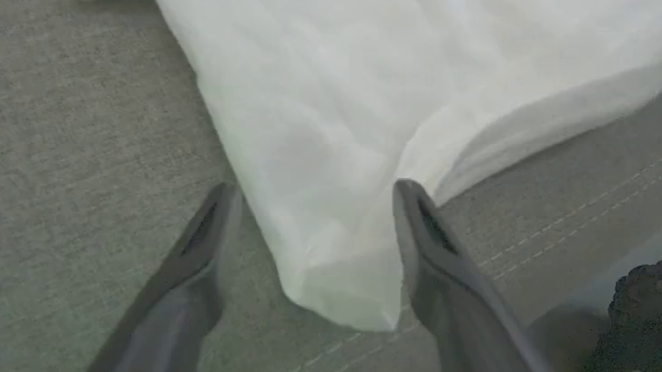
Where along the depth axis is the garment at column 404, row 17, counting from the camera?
The camera is 0.150 meters from the garment at column 404, row 17.
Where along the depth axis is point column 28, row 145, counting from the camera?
The camera is 0.112 meters from point column 28, row 145.
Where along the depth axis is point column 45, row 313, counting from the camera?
The camera is 0.104 meters from point column 45, row 313.
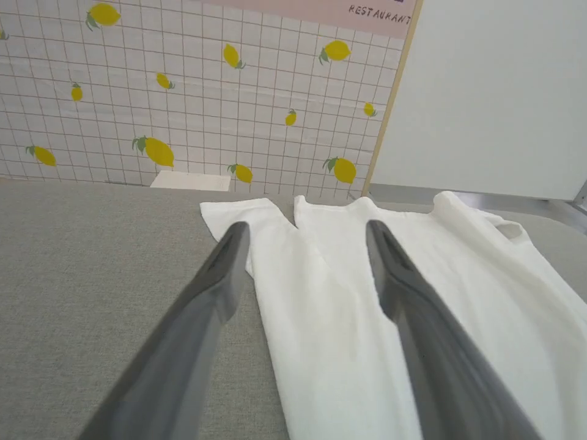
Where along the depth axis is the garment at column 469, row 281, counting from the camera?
The camera is 0.360 meters from the garment at column 469, row 281.
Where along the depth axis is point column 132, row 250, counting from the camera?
The camera is 0.330 meters from point column 132, row 250.
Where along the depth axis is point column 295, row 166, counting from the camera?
The camera is 0.989 meters from point column 295, row 166.
